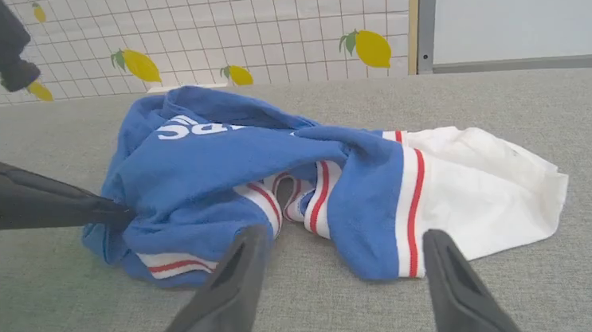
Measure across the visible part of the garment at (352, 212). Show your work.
True span ≈ 27.4 cm
Opposite edges: (106, 175), (539, 240)
Span in the image = √((539 - 106)² + (240 - 175)²) = 438 px
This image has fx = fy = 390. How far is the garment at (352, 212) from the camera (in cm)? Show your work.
Distance = focal length · true span / span in the image = 390 · 27.4 / 438 = 24.4 cm
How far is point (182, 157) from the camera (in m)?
0.232
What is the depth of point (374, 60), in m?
0.856
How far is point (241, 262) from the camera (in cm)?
9.4
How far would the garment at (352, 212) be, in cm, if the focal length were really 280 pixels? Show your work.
Distance = focal length · true span / span in the image = 280 · 27.4 / 438 = 17.5 cm
